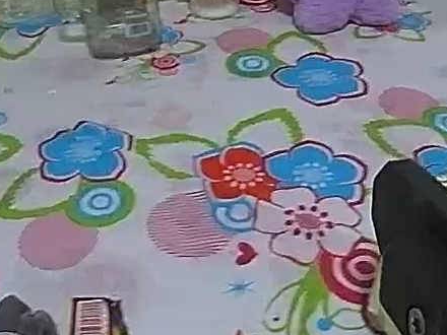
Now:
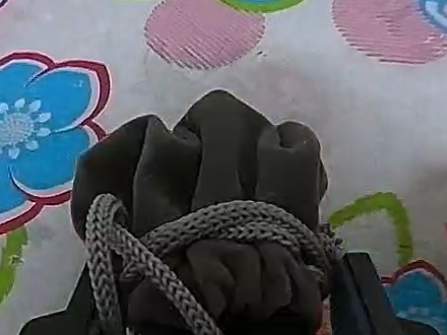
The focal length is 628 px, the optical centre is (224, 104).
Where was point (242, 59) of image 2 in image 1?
[81, 262]
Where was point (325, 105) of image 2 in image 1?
[134, 290]
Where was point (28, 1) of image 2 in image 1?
out of view
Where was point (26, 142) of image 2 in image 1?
out of view
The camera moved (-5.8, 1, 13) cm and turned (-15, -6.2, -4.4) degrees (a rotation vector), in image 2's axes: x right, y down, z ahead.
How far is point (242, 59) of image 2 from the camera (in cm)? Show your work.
Match in image 1: (81, 262)
Lens distortion: too large to triangulate
Estimated depth ≈ 26.6 cm
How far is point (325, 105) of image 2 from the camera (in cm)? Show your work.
Match in image 1: (134, 290)
Lens distortion: too large to triangulate
Estimated depth ≈ 24.6 cm
